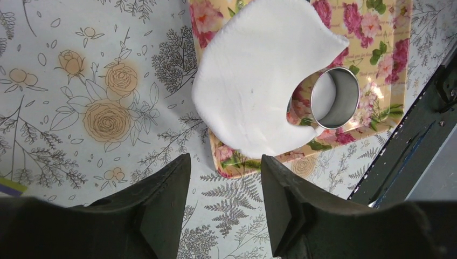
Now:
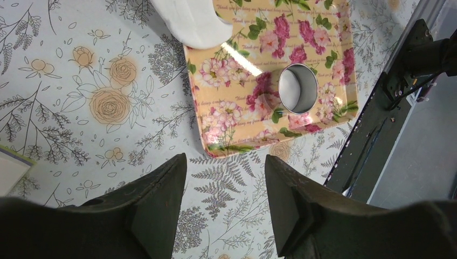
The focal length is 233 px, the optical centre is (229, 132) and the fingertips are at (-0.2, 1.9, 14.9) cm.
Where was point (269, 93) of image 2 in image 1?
[298, 100]
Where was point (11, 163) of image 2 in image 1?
out of view
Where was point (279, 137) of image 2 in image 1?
[304, 150]
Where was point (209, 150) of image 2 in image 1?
[223, 168]
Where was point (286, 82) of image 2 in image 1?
[320, 87]
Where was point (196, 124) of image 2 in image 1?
[209, 138]
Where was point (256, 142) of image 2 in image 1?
[278, 157]
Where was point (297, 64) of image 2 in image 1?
[338, 68]
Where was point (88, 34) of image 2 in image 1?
[76, 34]
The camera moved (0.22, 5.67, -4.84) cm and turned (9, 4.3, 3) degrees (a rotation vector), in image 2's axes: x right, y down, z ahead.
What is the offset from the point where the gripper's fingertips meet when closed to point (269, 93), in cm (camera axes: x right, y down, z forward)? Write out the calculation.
Match in image 1: (298, 100)
Lens distortion: small
Without the rotation = (298, 100) rotated by (-9, -4.3, -3) degrees = (278, 134)
Disparity in y = 134 − 93 = 41 px
Pixels from centre = 134 − 132 = 2 px
Depth = (focal length × move down − pixels from centre × move ahead) ÷ disparity = (233 × 5.67 − 2 × (-4.84)) ÷ 41 = (1321.11 − (-9.68)) ÷ 41 = 1330.79 ÷ 41 = 32.5 cm
Right of the camera = (x − centre x) × depth ÷ focal length = (269 − 229) × 32.5 ÷ 233 = 5.6 cm
Down from the camera = (y − centre y) × depth ÷ focal length = (93 − 132) × 32.5 ÷ 233 = -5.4 cm
From the fingertips = (right, down, depth) − fingertips = (5.6, -5.4, 32.5) − (-0.2, 1.9, 14.9) = (5.8, -7.3, 17.6) cm
If I closed now, would that point be between the fingertips? no
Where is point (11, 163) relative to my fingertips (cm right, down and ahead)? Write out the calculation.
Match in image 1: out of view, so can't triangulate
Depth ≈ 19.1 cm
Right of the camera ≈ -18.2 cm
Down from the camera ≈ 2.6 cm
From the fingertips = (right, down, depth) − fingertips = (-18.2, 2.6, 19.1) − (-0.2, 1.9, 14.9) = (-18.0, 0.7, 4.2) cm
If I closed now, would that point be between the fingertips? no
